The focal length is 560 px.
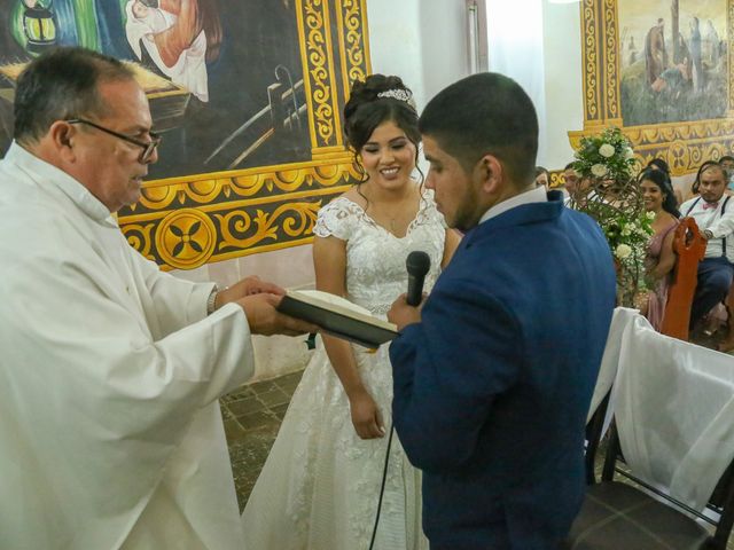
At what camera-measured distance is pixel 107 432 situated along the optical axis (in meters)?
1.20

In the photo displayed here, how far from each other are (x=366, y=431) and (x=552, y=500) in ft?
2.93

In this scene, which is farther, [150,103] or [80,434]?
[150,103]

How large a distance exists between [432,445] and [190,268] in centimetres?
342

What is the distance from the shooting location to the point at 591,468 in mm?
2145

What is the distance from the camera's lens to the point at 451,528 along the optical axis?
128 cm

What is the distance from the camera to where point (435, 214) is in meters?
2.16

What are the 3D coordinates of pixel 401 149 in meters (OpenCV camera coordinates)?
(0.13, -0.45, 2.04)

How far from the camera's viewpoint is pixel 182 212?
4098 mm

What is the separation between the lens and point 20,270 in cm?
117

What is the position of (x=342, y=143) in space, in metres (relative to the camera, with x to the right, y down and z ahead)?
(-0.21, -1.11, 4.74)

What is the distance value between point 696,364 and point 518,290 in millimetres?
1107

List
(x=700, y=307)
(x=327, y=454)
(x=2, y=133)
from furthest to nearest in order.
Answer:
(x=700, y=307), (x=2, y=133), (x=327, y=454)

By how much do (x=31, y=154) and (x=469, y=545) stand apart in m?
1.39

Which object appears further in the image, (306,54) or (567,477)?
(306,54)

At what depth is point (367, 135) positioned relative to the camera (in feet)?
6.76

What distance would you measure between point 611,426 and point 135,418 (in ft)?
5.55

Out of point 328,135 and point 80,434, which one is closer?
point 80,434

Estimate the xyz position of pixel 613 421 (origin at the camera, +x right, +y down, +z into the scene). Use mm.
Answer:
(913, 543, 2088)

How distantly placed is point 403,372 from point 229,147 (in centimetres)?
346

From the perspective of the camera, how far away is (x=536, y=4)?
19.3ft

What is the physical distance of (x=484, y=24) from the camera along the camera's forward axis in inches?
214

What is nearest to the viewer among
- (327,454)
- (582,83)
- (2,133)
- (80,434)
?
(80,434)
